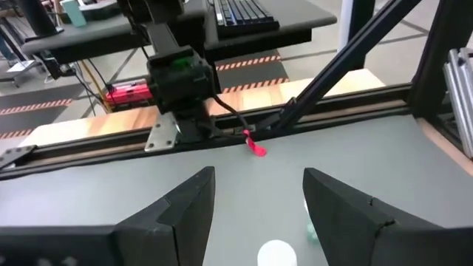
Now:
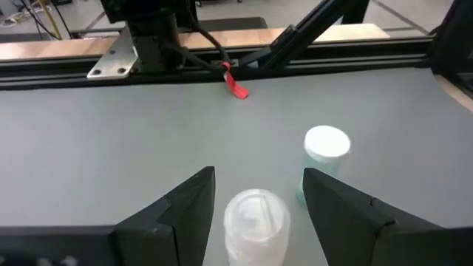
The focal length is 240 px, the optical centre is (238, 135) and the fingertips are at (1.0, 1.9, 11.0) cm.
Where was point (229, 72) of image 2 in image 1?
[249, 137]
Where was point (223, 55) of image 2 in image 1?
[243, 123]
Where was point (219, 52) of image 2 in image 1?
[239, 119]
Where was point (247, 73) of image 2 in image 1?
[264, 134]
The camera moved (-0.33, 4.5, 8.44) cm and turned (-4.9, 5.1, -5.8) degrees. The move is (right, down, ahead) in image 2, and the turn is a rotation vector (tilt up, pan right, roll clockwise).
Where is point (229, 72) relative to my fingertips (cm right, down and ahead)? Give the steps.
Same point in image 1: (249, 137)
Lens distortion: small
Corrected for the turn = (249, 137) rotated by (4.9, -5.1, 5.8) degrees = (228, 116)
Shift in y = 116 - 72 = 44 px
Pixels from centre = 116 - 135 = -19 px
Depth = (focal length * move down - pixels from centre * move ahead) / shift = (240 * 4.5 - (-19) * 8.44) / 44 = (1080 - (-160.36)) / 44 = 1240.36 / 44 = 28.2 cm
Right of the camera = (x - centre x) * depth / focal length = (229 - 238) * 28.2 / 240 = -1.1 cm
Down from the camera = (y - centre y) * depth / focal length = (72 - 135) * 28.2 / 240 = -7.4 cm
Offset = (right, down, depth) - fingertips = (-1.1, -7.4, 28.2) - (1.0, 1.9, 11.0) = (-2.1, -9.3, 17.2) cm
Would the fingertips close on that exact spot? no
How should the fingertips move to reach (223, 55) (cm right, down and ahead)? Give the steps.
Same point in image 1: (243, 123)
Lens distortion: small
Corrected for the turn = (243, 123) rotated by (4.9, -5.1, 5.8) degrees = (224, 102)
Shift in y = 102 - 55 = 47 px
Pixels from centre = 102 - 135 = -33 px
Depth = (focal length * move down - pixels from centre * move ahead) / shift = (240 * 4.5 - (-33) * 8.44) / 47 = (1080 - (-278.52)) / 47 = 1358.52 / 47 = 28.9 cm
Right of the camera = (x - centre x) * depth / focal length = (223 - 238) * 28.9 / 240 = -1.8 cm
Down from the camera = (y - centre y) * depth / focal length = (55 - 135) * 28.9 / 240 = -9.6 cm
Offset = (right, down, depth) - fingertips = (-1.8, -9.6, 28.9) - (1.0, 1.9, 11.0) = (-2.8, -11.5, 17.9) cm
Would the fingertips close on that exact spot? no
